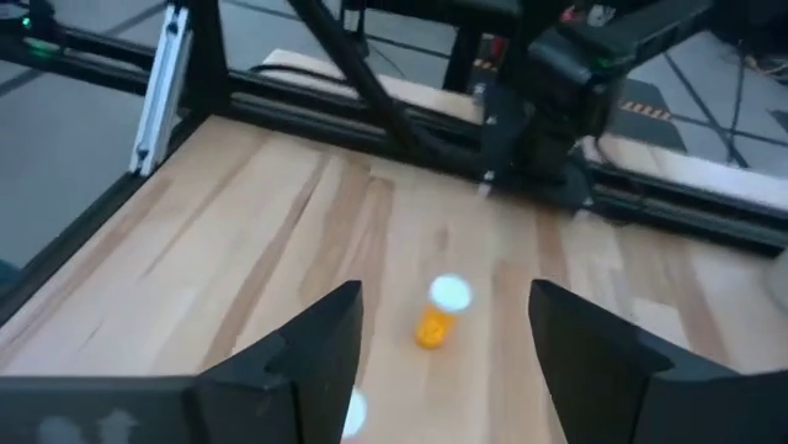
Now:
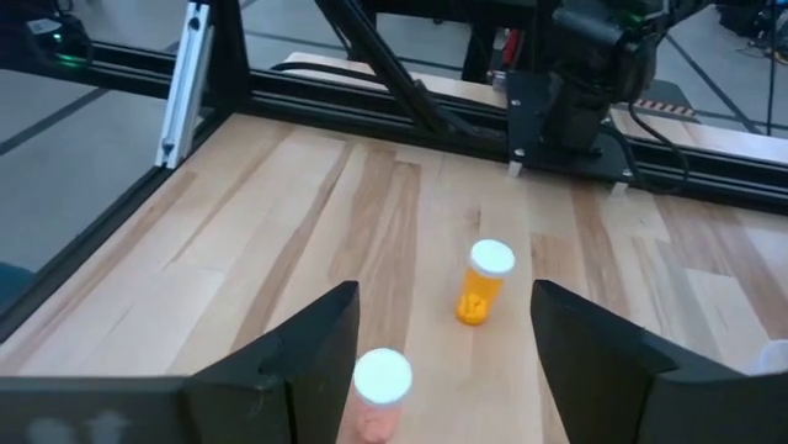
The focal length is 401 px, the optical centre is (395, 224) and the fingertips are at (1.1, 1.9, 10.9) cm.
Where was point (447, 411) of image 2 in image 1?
[401, 431]
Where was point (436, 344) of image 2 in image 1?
[396, 366]
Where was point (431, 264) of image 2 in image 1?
[397, 286]
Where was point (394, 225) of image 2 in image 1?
[365, 243]
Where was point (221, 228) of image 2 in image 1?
[194, 241]
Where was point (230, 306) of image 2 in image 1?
[203, 320]
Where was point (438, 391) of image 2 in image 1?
[397, 411]
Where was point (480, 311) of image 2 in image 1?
[438, 336]
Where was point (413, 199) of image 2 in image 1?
[384, 217]
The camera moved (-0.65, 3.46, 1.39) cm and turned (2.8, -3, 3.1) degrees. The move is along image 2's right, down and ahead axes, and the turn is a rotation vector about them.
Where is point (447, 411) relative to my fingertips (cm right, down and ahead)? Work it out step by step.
Match in image 1: (401, 431)
Lens distortion: small
With the camera's turn undone = (401, 431) rotated by (-2.8, 3, -3.1) degrees = (435, 456)
Shift in y = 456 - 411 = 45 px
Pixels from centre = 456 - 224 = 232 px
Depth = (focal length * move down - pixels from centre * move ahead) / shift = (401 * 3.46 - 232 * 1.39) / 45 = (1387.46 - 322.48) / 45 = 1064.98 / 45 = 23.7 cm
Right of the camera = (x - centre x) * depth / focal length = (447 - 395) * 23.7 / 401 = 3.1 cm
Down from the camera = (y - centre y) * depth / focal length = (411 - 224) * 23.7 / 401 = 11.1 cm
Offset = (right, down, depth) - fingertips = (3.1, 11.1, 23.7) - (1.1, 1.9, 10.9) = (2.0, 9.2, 12.8) cm
If I closed now, would that point be between the fingertips? no
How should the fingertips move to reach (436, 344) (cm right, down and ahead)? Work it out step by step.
Match in image 1: (396, 366)
Lens distortion: small
With the camera's turn undone = (396, 366) rotated by (-2.8, 3, -3.1) degrees = (426, 388)
Shift in y = 388 - 344 = 44 px
Pixels from centre = 388 - 224 = 164 px
Depth = (focal length * move down - pixels from centre * move ahead) / shift = (401 * 3.46 - 164 * 1.39) / 44 = (1387.46 - 227.96) / 44 = 1159.5 / 44 = 26.4 cm
Right of the camera = (x - centre x) * depth / focal length = (436 - 395) * 26.4 / 401 = 2.7 cm
Down from the camera = (y - centre y) * depth / focal length = (344 - 224) * 26.4 / 401 = 7.9 cm
Offset = (right, down, depth) - fingertips = (2.7, 7.9, 26.4) - (1.1, 1.9, 10.9) = (1.6, 6.0, 15.5) cm
If I closed now, would that point be between the fingertips? no
